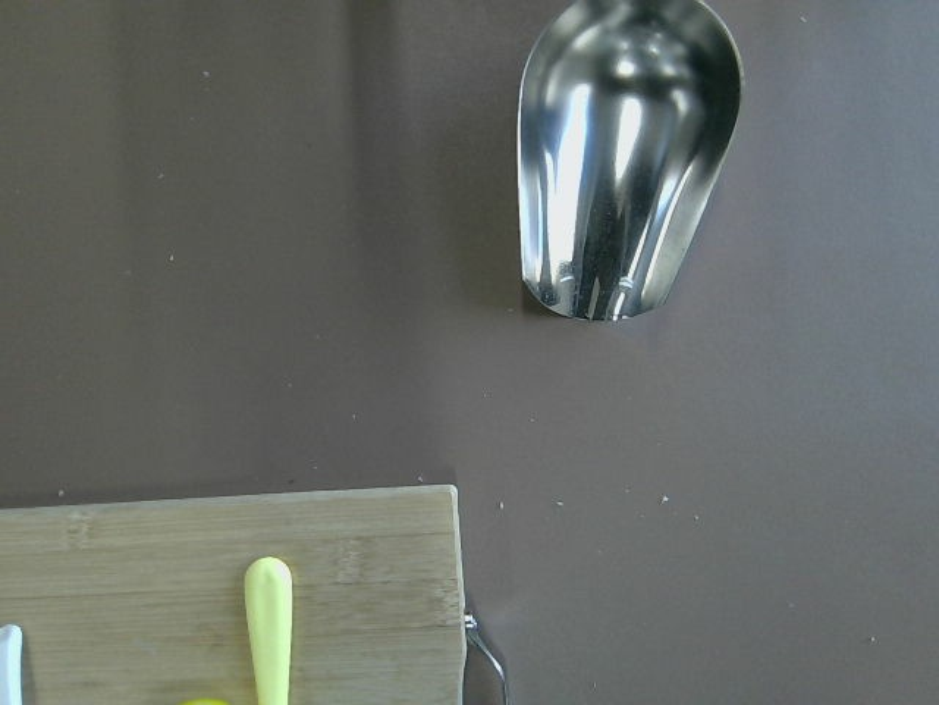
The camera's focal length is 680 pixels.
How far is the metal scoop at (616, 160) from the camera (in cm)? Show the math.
True span ≈ 9.1 cm
Edge pixels: (518, 160), (722, 160)
Span in the image = 722 - 518 = 204 px
Depth = focal length · true span / span in the image = 680 · 9.1 / 204 = 30.3 cm
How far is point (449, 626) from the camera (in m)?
0.325
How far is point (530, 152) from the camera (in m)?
0.307
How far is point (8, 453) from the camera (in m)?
0.351
